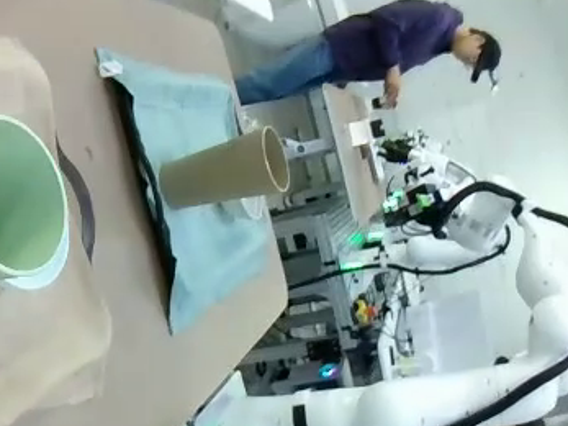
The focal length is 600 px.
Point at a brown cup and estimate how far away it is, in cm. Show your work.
Pixel: (247, 166)
Opposite edges: (218, 144), (228, 199)
Apparent span = √((228 − 218)² + (199 − 144)²) = 56 px
True span ≈ 7.3 cm
Distance = focal length × true span / apparent span = 600 × 7.3 / 56 = 78.2 cm
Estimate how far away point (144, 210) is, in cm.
75.0
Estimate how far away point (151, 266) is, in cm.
74.4
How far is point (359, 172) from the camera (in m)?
2.563
